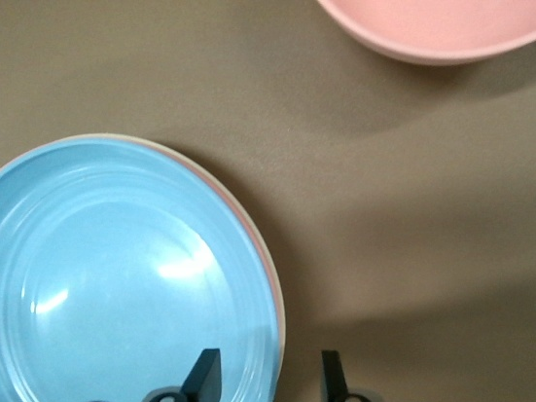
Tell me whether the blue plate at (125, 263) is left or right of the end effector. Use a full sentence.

To center on the blue plate at (125, 263), the arm must translate left.

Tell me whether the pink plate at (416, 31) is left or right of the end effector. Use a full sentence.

To center on the pink plate at (416, 31), the arm must translate right.

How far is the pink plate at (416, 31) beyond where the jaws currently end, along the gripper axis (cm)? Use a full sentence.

Looking down the gripper's axis, the fingertips are behind the pink plate at (416, 31) by 2.4 centimeters.

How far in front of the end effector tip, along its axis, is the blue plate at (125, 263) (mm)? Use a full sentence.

Looking down the gripper's axis, the fingertips are behind the blue plate at (125, 263) by 55 millimeters.

